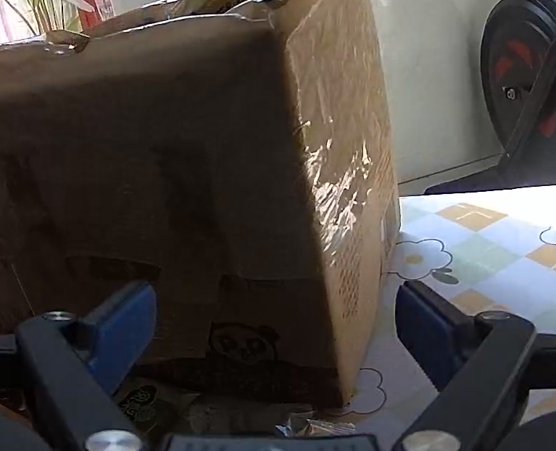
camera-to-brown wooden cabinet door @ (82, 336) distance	not in this picture
